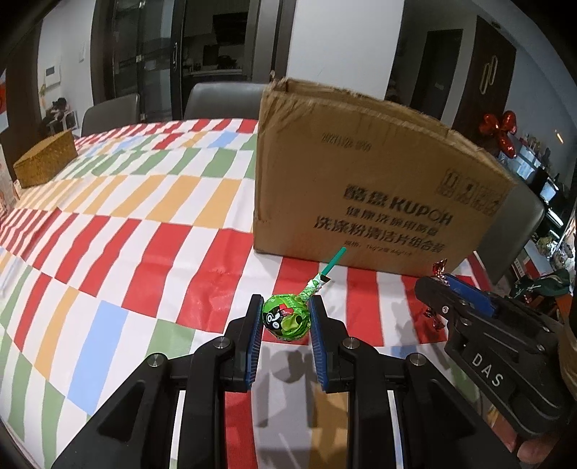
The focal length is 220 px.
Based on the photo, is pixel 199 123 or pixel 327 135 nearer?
pixel 327 135

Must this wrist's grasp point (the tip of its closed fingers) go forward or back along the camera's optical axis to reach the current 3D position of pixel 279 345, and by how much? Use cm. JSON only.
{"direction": "forward", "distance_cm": 3.0}

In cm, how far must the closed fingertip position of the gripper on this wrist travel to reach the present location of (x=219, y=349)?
6.3

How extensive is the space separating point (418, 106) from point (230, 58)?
2.88 metres

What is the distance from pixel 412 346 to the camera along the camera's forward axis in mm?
164

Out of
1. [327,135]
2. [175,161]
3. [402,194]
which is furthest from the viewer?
[175,161]

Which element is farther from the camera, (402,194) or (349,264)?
(349,264)

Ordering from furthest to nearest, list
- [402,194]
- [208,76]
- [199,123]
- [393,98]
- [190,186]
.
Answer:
1. [393,98]
2. [208,76]
3. [199,123]
4. [190,186]
5. [402,194]

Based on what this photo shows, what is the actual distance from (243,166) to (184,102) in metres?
1.44

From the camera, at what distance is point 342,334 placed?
8.3 cm

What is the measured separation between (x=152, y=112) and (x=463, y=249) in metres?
1.92

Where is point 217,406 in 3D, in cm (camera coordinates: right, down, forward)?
(-1.9, 4.5, 4.8)

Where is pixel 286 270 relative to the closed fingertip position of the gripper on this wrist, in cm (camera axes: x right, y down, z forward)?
(0.1, -1.1, 8.1)

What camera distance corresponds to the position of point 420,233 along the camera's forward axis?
0.17 m

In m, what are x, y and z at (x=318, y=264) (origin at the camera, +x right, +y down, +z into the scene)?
(0.033, 0.019, 0.220)

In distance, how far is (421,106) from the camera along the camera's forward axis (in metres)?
2.22

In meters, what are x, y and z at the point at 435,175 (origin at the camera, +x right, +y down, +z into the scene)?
(0.109, -0.051, 0.129)

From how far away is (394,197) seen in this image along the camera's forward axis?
0.493ft

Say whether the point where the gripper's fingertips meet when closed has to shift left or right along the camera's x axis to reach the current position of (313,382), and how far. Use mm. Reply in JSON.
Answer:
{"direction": "right", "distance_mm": 21}

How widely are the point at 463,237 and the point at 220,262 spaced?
241 millimetres

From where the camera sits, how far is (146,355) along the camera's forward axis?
0.442 feet

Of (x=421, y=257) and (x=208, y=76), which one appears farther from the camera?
(x=208, y=76)

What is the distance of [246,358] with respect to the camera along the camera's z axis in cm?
7.2

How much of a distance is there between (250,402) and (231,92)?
30.84 inches

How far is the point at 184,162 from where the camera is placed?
1.127 ft

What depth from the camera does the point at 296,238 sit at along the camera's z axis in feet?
0.65
